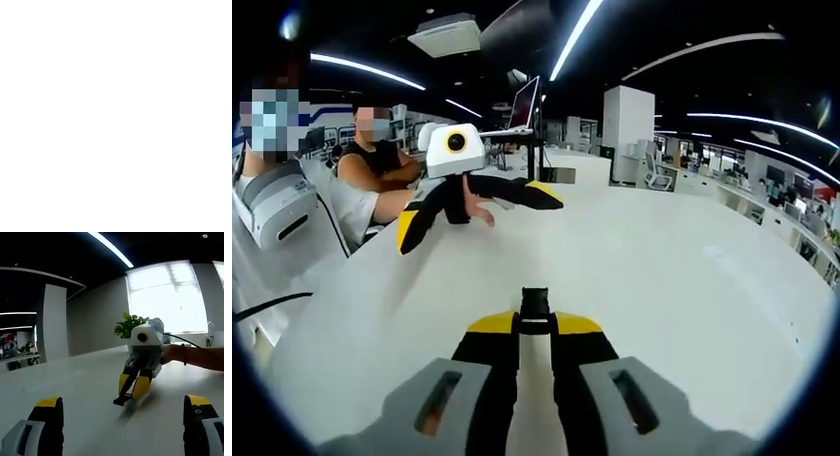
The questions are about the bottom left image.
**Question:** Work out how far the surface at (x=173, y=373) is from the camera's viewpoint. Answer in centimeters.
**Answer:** 33.7 centimeters

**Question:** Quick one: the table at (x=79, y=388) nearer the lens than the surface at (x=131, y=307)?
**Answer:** yes

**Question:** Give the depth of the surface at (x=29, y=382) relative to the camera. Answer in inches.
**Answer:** 13.5 inches

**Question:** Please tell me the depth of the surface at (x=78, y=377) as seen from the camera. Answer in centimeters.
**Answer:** 41.4 centimeters

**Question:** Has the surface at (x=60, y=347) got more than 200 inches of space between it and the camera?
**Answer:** no

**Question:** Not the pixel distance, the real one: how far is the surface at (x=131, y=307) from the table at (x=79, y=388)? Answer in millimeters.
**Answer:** 2586 millimeters

